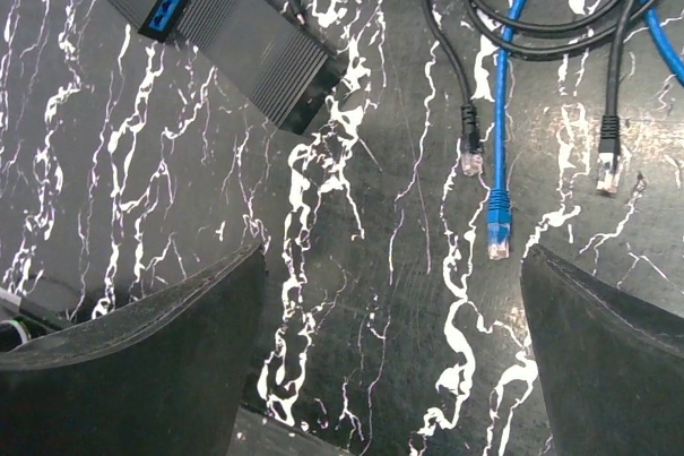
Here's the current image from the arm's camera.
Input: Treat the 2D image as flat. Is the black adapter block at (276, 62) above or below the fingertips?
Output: above
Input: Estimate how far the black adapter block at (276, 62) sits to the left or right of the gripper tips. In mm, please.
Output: 80 left
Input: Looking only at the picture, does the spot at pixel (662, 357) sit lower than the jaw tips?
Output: yes
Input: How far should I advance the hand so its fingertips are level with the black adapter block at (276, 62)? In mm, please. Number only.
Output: 224
